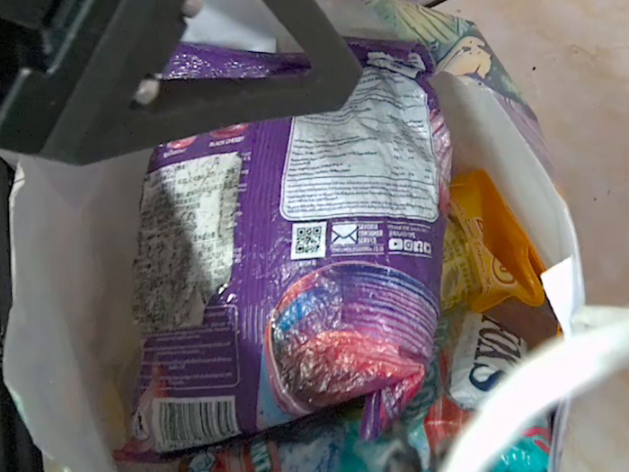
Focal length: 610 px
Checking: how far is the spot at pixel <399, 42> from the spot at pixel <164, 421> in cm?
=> 14.4 cm
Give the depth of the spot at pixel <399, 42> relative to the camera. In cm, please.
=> 22.0 cm
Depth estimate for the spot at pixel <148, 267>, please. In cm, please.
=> 23.1 cm
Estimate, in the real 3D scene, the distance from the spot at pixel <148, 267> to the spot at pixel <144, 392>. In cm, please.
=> 3.9 cm
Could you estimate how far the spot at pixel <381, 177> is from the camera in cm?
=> 21.2 cm
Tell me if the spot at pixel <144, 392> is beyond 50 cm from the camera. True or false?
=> false
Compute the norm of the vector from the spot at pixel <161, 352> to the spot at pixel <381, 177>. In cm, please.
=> 9.1 cm
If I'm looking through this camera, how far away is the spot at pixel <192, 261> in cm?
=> 22.5 cm
